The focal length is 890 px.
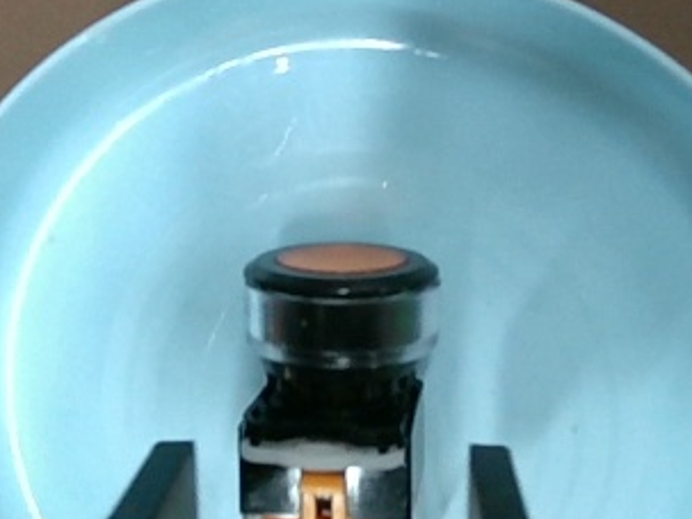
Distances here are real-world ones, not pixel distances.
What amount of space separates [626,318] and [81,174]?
11.0 cm

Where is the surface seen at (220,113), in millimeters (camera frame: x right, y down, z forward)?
(-24, -28, 171)

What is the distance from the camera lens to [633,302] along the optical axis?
0.167 meters

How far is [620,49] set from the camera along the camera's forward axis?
144 mm

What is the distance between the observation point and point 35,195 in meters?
0.179

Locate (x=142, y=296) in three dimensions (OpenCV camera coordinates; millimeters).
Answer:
(-41, 7, 184)

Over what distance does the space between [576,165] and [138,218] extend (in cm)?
8.7

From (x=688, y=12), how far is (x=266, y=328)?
96mm

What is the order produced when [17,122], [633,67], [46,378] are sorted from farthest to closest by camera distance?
[46,378] → [17,122] → [633,67]

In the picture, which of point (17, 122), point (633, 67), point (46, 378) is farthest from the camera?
point (46, 378)

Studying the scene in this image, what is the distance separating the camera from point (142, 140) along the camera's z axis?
17.4 cm

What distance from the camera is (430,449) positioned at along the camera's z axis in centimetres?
18.2

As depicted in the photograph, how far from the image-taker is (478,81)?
6.35 inches

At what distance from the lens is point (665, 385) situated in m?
0.170

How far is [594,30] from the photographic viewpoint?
0.472 feet

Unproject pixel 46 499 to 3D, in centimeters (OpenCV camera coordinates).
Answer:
(-6.4, 5.1, 19.7)

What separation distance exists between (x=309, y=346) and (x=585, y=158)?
61 millimetres

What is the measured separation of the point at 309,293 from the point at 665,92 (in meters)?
0.069

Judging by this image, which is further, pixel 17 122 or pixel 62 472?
pixel 62 472

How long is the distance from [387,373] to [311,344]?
0.56 inches

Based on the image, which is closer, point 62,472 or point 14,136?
point 14,136

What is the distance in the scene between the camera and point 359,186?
0.171 m

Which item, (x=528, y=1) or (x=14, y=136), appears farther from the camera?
(x=14, y=136)
